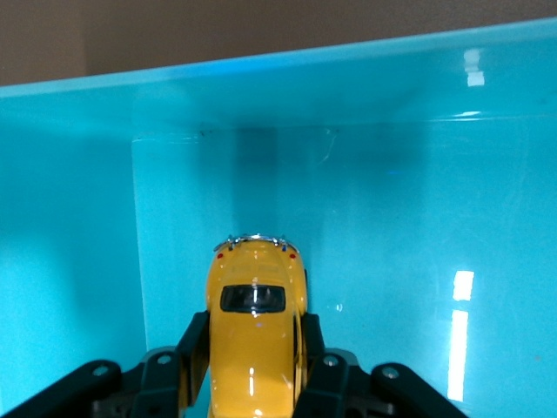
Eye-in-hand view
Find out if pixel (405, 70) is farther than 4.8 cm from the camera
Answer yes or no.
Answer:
Yes.
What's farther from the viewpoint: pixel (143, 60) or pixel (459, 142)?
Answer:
pixel (143, 60)
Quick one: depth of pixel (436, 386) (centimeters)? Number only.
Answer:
19.7
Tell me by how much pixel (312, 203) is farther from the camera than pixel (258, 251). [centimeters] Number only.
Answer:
5.5
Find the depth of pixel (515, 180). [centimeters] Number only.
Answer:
16.8
